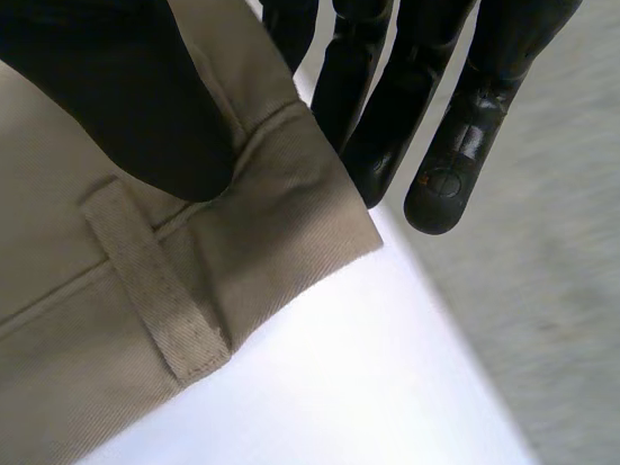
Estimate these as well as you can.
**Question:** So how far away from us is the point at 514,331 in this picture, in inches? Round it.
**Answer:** Close to 23 in.

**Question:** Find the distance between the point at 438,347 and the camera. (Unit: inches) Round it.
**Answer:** The point at 438,347 sits about 22 in away.

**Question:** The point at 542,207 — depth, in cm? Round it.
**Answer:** About 54 cm.

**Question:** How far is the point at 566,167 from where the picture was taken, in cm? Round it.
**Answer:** It's 52 cm away.

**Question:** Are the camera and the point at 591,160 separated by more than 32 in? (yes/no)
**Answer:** No.

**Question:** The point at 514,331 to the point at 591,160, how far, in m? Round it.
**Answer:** 0.23 m

